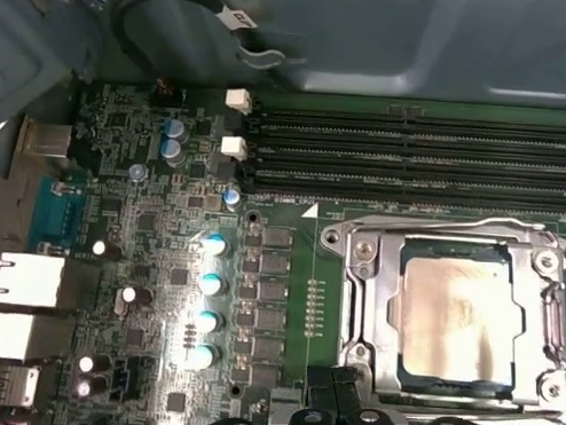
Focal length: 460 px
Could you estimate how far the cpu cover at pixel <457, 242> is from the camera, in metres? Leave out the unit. 0.17
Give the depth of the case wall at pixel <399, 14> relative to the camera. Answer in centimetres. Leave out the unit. 15
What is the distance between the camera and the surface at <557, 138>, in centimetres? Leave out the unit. 18
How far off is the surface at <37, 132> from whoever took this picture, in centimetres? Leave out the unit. 17
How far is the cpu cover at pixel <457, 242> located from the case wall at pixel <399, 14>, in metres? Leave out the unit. 0.09
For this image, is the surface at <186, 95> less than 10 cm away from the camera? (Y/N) N.
